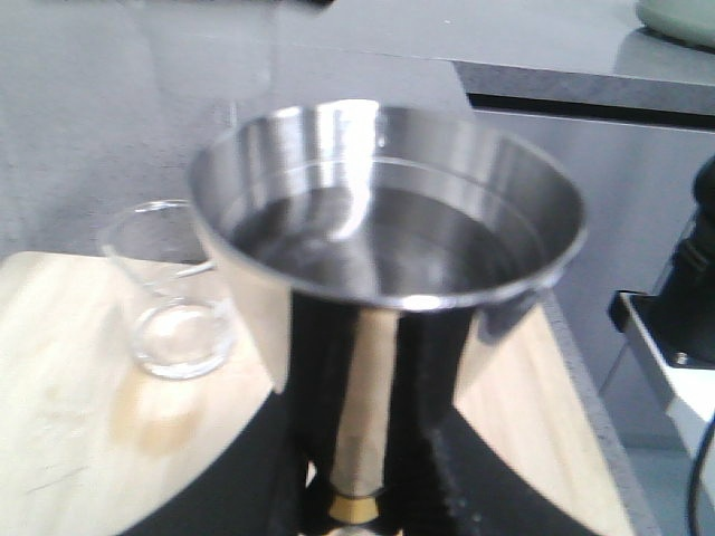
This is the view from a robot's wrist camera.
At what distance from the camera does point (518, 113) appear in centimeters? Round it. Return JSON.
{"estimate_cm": 76}
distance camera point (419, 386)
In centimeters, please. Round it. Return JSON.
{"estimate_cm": 6}
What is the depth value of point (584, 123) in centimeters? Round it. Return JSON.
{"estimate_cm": 76}
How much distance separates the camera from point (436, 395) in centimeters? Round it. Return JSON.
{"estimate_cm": 7}
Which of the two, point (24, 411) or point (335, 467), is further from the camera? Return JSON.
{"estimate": "point (24, 411)"}
